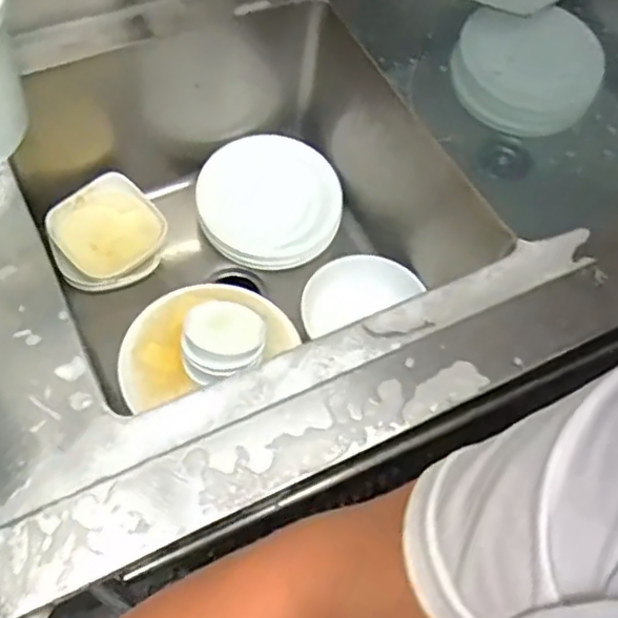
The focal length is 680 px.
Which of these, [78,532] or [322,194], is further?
[322,194]

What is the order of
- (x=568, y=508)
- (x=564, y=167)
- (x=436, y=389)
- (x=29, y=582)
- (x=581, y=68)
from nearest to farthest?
(x=568, y=508)
(x=29, y=582)
(x=436, y=389)
(x=564, y=167)
(x=581, y=68)

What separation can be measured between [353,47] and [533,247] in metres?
0.388

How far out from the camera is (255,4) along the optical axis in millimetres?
936

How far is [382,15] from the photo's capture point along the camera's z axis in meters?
1.059

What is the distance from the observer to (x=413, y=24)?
1.040m

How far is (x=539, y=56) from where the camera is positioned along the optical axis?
1131mm

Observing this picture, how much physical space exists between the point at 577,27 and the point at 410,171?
1.485 ft

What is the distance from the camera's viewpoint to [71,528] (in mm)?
558

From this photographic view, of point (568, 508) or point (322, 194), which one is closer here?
point (568, 508)

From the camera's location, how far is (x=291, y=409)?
0.628 metres

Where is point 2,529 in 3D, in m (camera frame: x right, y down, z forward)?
(-0.257, 0.185, 0.554)

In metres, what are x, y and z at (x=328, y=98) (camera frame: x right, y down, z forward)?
(0.029, -0.326, 1.053)

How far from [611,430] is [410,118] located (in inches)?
29.14

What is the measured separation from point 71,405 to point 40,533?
0.408ft

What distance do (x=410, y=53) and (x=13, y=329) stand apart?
30.48 inches

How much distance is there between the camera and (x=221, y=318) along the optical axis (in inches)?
36.55

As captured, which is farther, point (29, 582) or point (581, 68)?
point (581, 68)

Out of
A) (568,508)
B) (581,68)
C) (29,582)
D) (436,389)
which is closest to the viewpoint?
(568,508)

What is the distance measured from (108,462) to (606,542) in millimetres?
470

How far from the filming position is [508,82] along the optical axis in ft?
3.566

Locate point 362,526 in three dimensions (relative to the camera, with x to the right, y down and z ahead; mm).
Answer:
(26, 109, 346)

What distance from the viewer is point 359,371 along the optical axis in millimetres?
663
